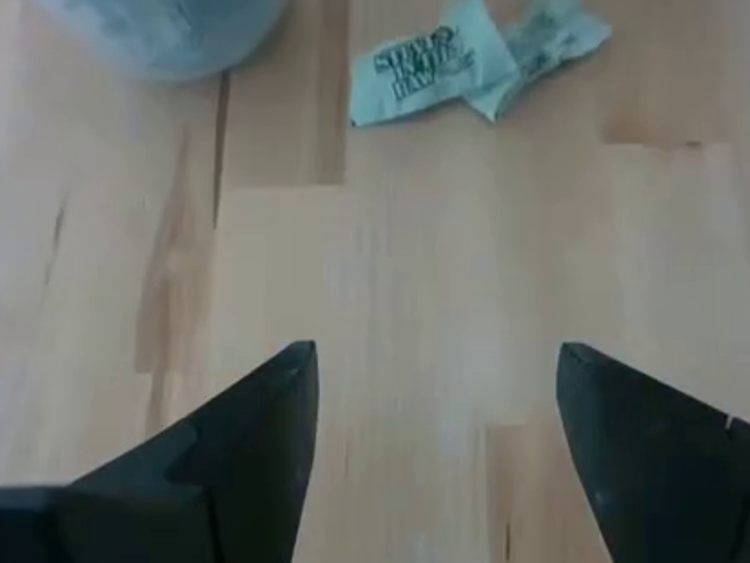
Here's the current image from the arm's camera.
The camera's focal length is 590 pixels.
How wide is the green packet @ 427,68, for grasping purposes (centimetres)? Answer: 2.5cm
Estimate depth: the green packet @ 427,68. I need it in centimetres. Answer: 20.1cm
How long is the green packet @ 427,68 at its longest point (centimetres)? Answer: 5.6cm
